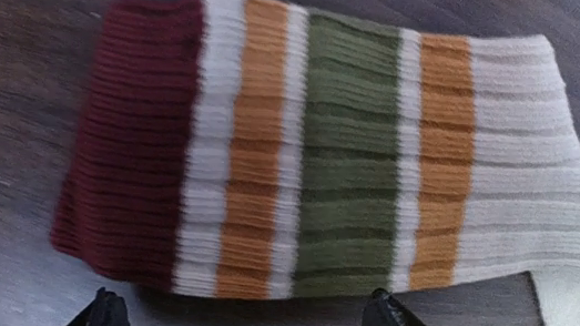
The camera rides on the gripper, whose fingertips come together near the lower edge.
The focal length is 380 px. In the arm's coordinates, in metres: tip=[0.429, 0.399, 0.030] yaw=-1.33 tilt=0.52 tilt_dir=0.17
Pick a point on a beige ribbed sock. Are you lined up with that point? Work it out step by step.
Beige ribbed sock: at (322, 159)
Where the gripper would land: (243, 306)
Offset right in the picture: about 0.023 m
Offset up in the picture: about 0.042 m
Picture right, in the arm's axes = (cos(yaw), sin(yaw)) = (cos(-1.33), sin(-1.33)) = (0.238, -0.971)
Picture up, in the arm's axes = (-sin(yaw), cos(yaw)) = (0.971, 0.238)
Move = offset right * picture right + offset up * picture up = 0.023 * (0.238, -0.971) + 0.042 * (0.971, 0.238) = (0.046, -0.012) m
New position = tip + move = (0.429, 0.399) + (0.046, -0.012) = (0.475, 0.387) m
Distance to move = sqrt(0.046^2 + (-0.012)^2) = 0.048 m
Lined up (within 0.02 m)? 0.048 >= 0.02, so no
